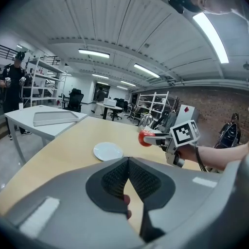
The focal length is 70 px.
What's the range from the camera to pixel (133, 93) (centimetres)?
Around 522.1 cm
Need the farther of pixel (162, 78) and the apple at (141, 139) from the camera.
Pixel (162, 78)
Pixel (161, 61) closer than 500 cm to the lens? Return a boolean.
True
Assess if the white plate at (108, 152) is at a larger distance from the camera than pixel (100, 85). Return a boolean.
False
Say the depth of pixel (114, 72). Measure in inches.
Around 162.9 in
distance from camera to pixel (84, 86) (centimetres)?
Around 499.7 cm
